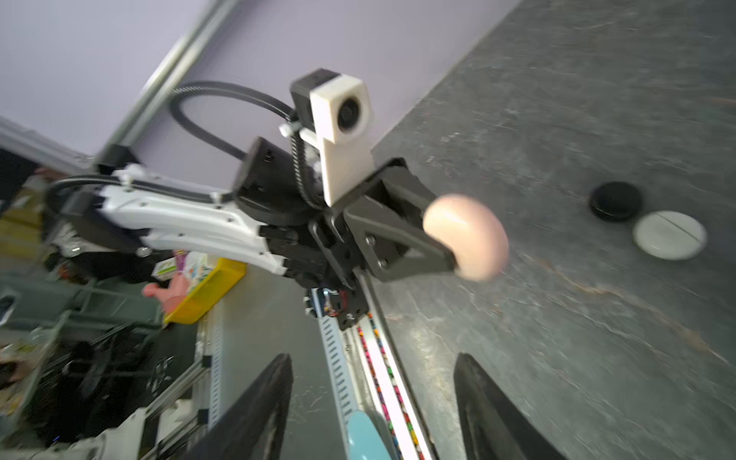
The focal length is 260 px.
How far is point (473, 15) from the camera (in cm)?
59.5
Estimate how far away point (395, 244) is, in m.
0.19
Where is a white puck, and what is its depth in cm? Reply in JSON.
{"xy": [669, 235], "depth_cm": 27.6}
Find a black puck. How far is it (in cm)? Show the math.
Location: (615, 200)
Edge pixels: (615, 181), (615, 222)
Apparent span = 222 - 181 = 41 px
True span ~ 5.0 cm
Depth = focal length * true span / apparent span = 260 * 5.0 / 41 = 31.7 cm
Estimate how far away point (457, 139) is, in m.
0.51
